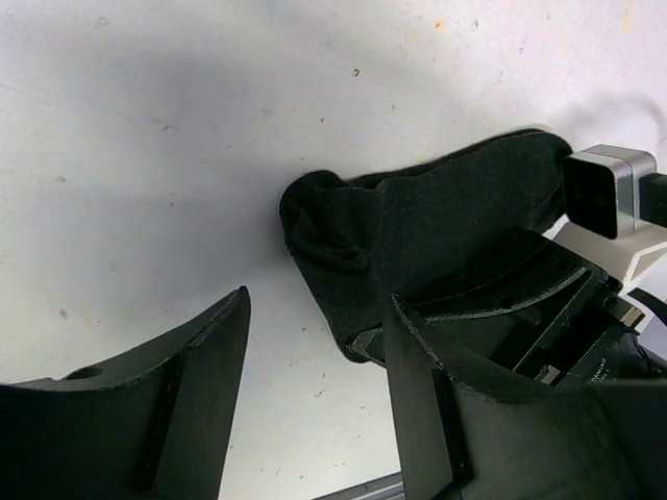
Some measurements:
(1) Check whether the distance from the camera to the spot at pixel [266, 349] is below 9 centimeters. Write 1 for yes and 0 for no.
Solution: 0
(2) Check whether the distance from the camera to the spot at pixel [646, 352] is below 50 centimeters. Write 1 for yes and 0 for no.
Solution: 1
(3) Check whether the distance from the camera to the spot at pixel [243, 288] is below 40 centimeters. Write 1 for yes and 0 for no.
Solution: 1
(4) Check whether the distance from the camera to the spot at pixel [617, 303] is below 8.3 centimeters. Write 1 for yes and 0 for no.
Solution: 0
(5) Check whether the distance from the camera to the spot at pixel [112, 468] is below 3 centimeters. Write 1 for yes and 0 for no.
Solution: 0
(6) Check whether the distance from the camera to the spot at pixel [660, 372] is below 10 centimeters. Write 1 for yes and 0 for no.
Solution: 0
